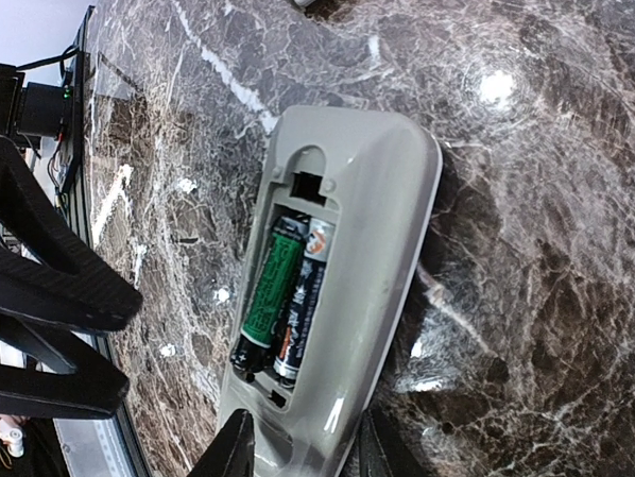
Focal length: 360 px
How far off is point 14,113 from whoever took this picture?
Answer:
28.5 cm
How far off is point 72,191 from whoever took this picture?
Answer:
32.6 cm
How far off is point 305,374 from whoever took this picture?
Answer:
8.6 cm
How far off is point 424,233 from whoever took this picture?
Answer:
8.1 cm
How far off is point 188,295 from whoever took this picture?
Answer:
15.9 cm
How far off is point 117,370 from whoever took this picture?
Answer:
7.9 cm
